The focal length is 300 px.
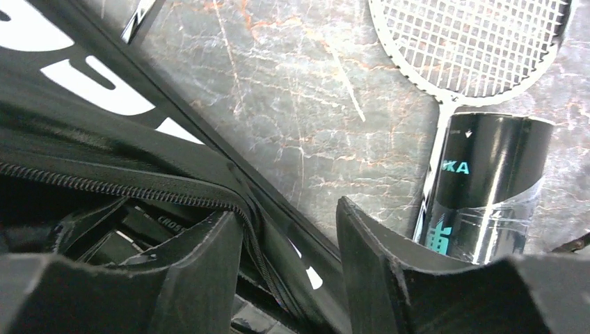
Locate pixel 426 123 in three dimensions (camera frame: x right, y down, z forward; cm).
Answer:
(11.4, -3.8, 25.7)

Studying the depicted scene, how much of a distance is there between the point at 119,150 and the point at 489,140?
9.22 inches

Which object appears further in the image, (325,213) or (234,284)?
(325,213)

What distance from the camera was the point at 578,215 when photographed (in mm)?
306

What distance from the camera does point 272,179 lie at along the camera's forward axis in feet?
0.77

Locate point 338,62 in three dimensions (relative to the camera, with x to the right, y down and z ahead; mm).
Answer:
(35, -82, 235)

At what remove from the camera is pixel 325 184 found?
0.799 feet

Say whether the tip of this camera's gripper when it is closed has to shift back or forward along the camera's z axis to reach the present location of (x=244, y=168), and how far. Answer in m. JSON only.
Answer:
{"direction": "forward", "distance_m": 0.074}

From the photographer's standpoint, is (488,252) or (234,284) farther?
(488,252)

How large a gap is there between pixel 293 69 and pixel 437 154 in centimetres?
14.0

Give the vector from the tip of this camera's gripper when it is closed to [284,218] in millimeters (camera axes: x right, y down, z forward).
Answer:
(-5, 22, 80)

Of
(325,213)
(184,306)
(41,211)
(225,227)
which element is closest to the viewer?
(184,306)

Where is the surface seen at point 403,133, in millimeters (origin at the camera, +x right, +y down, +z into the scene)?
(93, -29, 253)

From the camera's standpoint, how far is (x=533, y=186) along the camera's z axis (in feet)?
0.67

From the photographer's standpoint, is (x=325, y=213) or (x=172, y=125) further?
(x=325, y=213)

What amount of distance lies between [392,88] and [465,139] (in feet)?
0.23

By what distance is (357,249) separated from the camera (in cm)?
9.7

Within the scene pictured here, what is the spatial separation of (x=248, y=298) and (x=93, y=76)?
0.17 metres

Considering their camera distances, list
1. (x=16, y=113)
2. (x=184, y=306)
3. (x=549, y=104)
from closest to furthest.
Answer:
(x=184, y=306) < (x=16, y=113) < (x=549, y=104)

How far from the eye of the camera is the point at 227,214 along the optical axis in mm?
115

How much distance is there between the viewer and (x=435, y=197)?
23.7 cm

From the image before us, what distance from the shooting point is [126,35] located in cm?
20.3

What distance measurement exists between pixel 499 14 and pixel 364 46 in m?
0.13

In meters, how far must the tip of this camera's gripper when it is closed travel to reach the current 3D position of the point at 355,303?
0.06

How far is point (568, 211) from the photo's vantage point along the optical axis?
0.994ft

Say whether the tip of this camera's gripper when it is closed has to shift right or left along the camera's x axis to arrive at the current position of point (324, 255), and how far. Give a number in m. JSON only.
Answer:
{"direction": "right", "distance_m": 0.026}

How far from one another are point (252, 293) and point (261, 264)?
0.03m
